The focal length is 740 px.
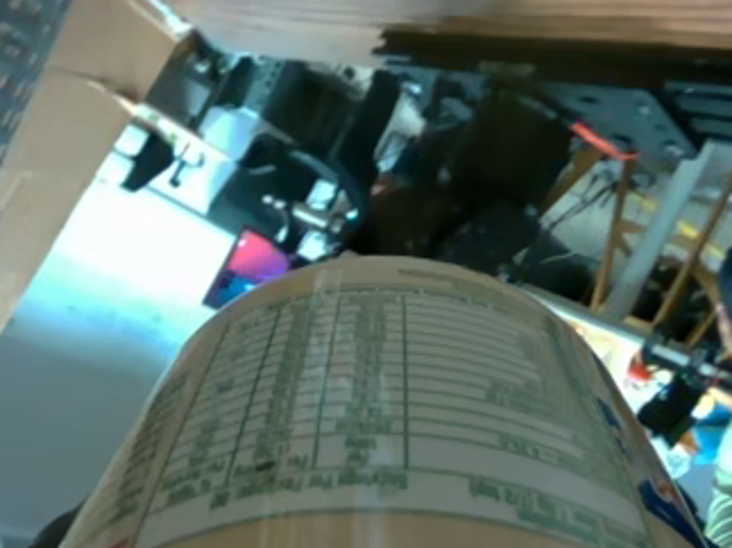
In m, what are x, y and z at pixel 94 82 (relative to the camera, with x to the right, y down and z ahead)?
(-0.301, -0.213, 0.824)

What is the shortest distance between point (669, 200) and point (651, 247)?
14.8 centimetres

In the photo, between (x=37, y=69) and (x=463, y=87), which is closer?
(x=463, y=87)

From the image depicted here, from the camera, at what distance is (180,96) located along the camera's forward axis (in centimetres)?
459.9

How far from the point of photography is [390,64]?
1.838ft

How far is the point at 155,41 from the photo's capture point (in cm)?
89.4

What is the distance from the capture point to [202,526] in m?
0.06

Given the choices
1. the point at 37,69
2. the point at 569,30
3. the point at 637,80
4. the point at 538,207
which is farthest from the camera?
the point at 37,69

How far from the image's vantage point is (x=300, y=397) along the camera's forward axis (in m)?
0.07

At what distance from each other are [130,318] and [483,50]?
166.44 inches

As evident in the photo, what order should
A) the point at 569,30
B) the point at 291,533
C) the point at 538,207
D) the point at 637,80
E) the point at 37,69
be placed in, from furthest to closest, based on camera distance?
the point at 37,69
the point at 538,207
the point at 569,30
the point at 637,80
the point at 291,533

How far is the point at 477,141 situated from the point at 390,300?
1.158ft

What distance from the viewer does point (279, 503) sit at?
6.3 cm

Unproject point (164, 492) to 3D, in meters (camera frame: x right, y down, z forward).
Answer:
(-0.019, 0.020, 0.069)

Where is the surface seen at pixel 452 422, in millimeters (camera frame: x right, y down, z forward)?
(8, 14, 71)

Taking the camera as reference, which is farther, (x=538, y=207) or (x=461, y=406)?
(x=538, y=207)

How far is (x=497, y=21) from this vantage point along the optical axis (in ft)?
1.45

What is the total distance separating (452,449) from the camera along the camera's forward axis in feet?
0.22

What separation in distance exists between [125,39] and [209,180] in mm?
4008

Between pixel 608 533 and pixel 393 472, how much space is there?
2.0 centimetres

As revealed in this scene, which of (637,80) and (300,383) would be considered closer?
(300,383)

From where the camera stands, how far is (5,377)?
4065 millimetres
